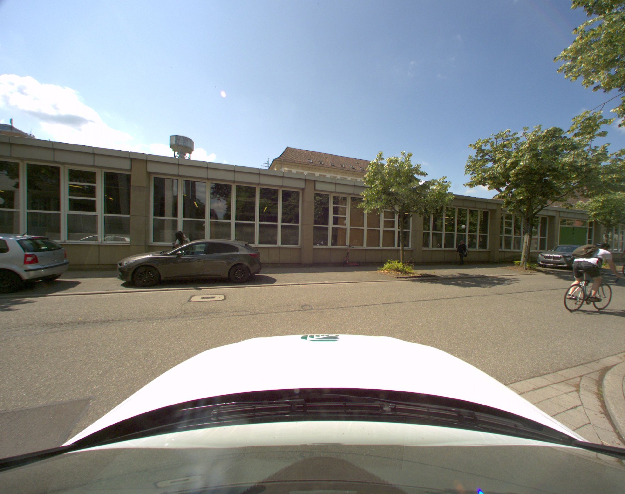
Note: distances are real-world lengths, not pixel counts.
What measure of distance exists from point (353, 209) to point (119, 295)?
37.5ft

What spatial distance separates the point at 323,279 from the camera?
932 cm

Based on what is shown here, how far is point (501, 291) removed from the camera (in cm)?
790

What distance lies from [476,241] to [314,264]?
13.3 metres

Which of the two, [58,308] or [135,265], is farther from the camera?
[135,265]

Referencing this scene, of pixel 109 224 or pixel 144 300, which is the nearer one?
pixel 144 300

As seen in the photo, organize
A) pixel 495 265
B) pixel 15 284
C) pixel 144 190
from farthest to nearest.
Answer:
pixel 495 265 → pixel 144 190 → pixel 15 284

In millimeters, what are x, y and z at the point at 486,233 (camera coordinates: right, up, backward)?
(13509, 949, -18606)

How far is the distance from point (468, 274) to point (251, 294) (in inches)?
439

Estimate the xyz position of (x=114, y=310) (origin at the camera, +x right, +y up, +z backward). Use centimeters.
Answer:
(-419, -133, -485)

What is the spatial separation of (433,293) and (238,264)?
6.45m

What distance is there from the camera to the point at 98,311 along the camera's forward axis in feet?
15.8

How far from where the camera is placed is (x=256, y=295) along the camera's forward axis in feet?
21.7

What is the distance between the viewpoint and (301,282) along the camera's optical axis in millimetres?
8564

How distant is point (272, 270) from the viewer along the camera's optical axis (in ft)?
36.7

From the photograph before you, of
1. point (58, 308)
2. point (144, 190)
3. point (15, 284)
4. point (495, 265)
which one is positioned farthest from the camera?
point (495, 265)

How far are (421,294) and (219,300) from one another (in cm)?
569

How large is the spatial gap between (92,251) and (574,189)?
24.7 metres

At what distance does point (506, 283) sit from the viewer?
985 cm

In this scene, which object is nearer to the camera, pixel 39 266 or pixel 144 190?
pixel 39 266

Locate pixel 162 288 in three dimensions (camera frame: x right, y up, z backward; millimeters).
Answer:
(-4628, -1266, -7019)

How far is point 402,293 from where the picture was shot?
23.5 feet

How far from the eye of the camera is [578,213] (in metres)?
21.4
